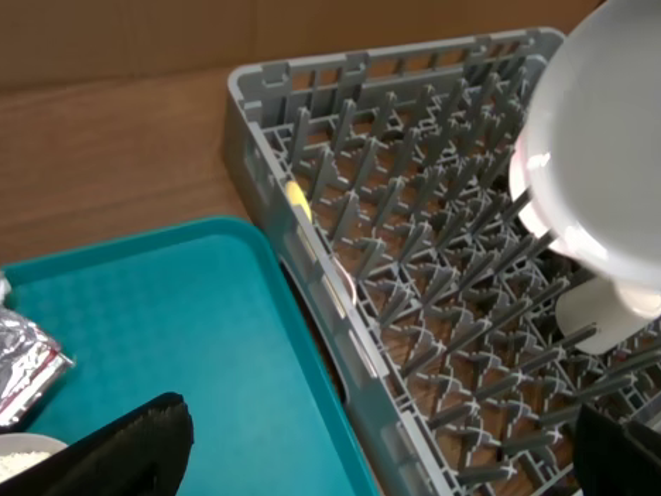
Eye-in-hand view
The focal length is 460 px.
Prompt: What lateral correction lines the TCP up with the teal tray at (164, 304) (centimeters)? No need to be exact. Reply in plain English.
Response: Centering the tool tip on the teal tray at (164, 304) calls for a sideways translation of 20 cm left.

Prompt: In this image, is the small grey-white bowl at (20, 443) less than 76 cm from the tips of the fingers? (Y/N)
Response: Y.

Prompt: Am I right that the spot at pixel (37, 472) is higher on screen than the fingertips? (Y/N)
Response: N.

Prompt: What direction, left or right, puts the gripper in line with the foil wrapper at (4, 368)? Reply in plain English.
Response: In this image, the foil wrapper at (4, 368) sits on the gripper's left.

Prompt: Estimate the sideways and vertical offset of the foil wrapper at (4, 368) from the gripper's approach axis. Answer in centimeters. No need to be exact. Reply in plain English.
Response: The alignment correction needed for the foil wrapper at (4, 368) in the gripper's own frame is 27 cm left and 14 cm down.

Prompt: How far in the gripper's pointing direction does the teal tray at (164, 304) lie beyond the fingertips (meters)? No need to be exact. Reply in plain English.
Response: The forward offset of the teal tray at (164, 304) from the gripper's fingertips along the gripper's pointing direction is 0.28 m.

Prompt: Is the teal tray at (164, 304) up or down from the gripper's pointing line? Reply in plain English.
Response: To aim directly at the teal tray at (164, 304), the end effector must shift, in its own frame, down.

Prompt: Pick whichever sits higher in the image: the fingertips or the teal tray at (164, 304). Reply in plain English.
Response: In the image, the teal tray at (164, 304) appears higher than the fingertips.

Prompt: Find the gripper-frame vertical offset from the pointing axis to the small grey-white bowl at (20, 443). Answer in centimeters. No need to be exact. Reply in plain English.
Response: The gripper's vertical error to the small grey-white bowl at (20, 443), expressed in its own frame, is 19 cm down.

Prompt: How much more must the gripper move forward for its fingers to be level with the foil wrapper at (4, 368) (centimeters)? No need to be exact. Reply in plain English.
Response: In the gripper's forward direction, the gap from the tips to the foil wrapper at (4, 368) measures 18 cm.

